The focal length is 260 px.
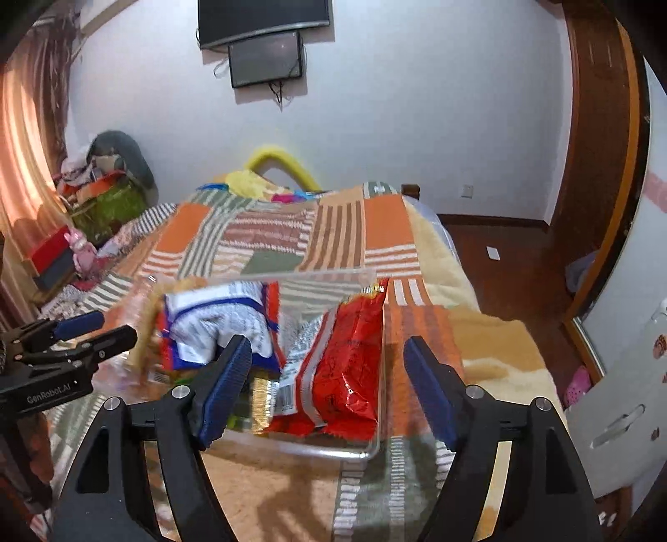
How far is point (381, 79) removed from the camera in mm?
1070

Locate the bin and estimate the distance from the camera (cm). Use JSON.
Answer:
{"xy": [359, 450], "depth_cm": 10.6}

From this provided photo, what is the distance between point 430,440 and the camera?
0.15 metres

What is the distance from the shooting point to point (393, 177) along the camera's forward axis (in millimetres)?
1448

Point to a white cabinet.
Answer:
(625, 409)

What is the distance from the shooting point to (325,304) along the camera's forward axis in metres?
0.24

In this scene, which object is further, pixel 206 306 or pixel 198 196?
pixel 198 196

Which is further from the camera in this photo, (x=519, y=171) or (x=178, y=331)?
(x=519, y=171)

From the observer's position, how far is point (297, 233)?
22.08 inches

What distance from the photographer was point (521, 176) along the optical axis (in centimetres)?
133.3

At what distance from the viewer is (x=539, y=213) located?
149.5 centimetres

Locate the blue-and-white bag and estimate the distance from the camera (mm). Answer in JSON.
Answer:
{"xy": [221, 329], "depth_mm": 157}

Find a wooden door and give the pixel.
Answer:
(600,125)

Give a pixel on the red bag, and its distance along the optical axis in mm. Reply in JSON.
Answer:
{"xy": [350, 367], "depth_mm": 122}

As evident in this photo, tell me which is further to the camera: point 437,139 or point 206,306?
point 437,139

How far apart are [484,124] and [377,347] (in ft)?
5.57

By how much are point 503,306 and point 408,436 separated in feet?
3.80

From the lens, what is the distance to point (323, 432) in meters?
0.12

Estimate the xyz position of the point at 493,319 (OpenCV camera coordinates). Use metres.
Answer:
(0.199, 0.050, 0.257)

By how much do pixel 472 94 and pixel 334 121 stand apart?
86.5 cm

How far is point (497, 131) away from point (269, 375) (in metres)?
1.80

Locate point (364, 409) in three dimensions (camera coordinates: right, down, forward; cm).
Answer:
(1.8, 6.0, 10.6)
